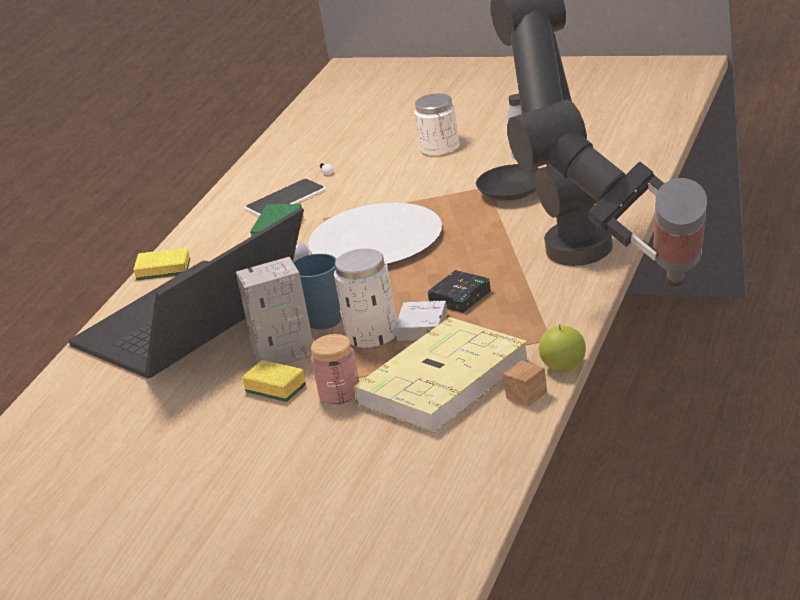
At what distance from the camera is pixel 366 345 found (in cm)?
283.5

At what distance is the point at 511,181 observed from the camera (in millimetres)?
3305

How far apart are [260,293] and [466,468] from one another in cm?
49.2

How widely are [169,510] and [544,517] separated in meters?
1.07

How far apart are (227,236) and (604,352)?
3.367 ft

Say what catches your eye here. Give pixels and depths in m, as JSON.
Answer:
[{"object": "box", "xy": [276, 311], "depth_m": 2.795}, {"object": "block", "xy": [525, 383], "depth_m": 2.605}]

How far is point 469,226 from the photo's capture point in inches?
125.12

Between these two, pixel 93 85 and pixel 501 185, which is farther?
pixel 93 85

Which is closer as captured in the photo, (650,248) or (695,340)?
(650,248)

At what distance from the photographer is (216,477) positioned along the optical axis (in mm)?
2582

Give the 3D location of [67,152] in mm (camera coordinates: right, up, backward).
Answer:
(-1051, 466, -5385)

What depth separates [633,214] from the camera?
3126 millimetres

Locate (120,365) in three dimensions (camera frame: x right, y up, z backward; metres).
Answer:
(-0.477, -0.112, -2.908)

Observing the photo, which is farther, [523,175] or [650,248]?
[523,175]

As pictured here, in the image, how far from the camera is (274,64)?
5791 millimetres

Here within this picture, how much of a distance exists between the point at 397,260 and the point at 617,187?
20.51 inches

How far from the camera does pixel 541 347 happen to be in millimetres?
2678

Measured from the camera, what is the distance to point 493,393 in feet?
8.77
